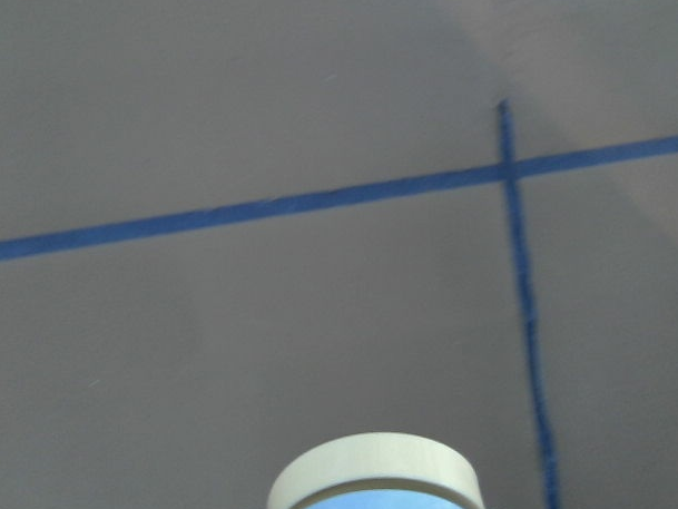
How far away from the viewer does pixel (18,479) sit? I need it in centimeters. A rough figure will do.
27 cm.

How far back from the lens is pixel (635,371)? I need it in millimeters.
Approximately 310 mm.

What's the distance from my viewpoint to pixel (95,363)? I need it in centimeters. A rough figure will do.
That's 27 cm.

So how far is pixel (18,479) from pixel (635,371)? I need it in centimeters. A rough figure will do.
Looks like 35 cm.

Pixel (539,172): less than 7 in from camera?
no

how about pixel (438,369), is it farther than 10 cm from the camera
yes

